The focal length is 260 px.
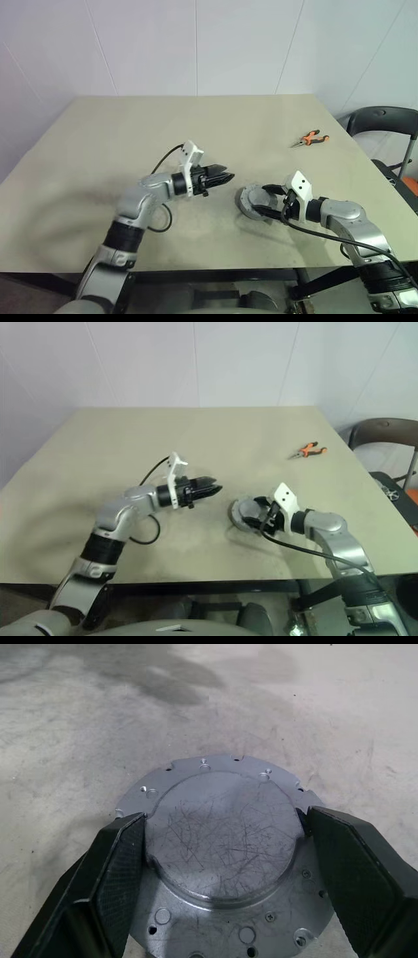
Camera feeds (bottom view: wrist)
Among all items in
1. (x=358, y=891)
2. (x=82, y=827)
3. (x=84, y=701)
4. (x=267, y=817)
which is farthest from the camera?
(x=84, y=701)

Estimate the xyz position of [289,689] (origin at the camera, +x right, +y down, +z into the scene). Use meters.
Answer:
(0.069, -0.092, 0.212)

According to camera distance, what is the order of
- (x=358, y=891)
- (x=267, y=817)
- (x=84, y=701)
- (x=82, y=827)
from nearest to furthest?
(x=358, y=891) < (x=267, y=817) < (x=82, y=827) < (x=84, y=701)

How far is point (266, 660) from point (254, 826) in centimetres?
20.5

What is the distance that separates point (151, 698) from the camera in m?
0.205

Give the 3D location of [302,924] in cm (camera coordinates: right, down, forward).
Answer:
(3.0, 3.9, 8.0)

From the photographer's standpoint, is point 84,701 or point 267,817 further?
point 84,701

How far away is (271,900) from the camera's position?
8.4 centimetres

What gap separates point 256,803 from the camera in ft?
0.341

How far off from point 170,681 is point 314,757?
135 mm

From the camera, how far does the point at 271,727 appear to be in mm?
184

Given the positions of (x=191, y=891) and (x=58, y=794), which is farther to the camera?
(x=58, y=794)

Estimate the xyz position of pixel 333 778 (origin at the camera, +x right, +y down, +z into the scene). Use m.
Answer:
(0.078, -0.014, 0.157)

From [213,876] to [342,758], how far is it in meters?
0.129

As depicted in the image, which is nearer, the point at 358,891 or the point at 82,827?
the point at 358,891

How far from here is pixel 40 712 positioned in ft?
0.640

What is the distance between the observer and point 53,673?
0.747 ft

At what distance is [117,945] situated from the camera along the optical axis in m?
0.068

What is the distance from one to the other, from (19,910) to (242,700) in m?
0.192

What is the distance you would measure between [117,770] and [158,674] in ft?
0.376

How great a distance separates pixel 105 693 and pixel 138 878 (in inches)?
6.92

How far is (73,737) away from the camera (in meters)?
0.179

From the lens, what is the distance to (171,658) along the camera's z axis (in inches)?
9.55
